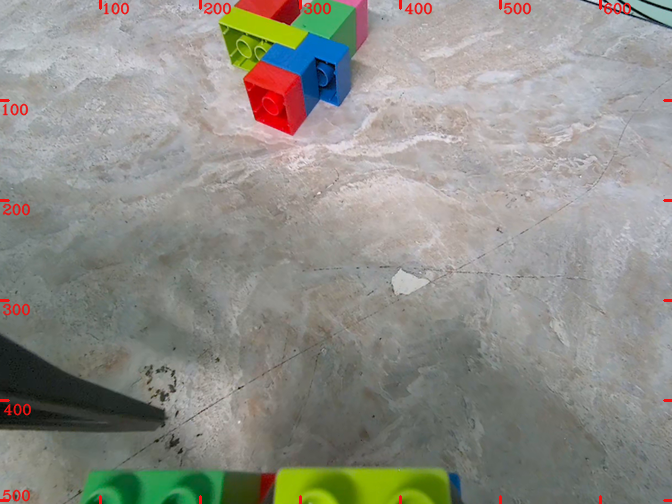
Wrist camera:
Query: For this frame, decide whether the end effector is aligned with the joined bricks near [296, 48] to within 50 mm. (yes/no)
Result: No.
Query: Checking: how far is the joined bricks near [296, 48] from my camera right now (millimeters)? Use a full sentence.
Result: The depth at the joined bricks near [296, 48] is 253 mm.
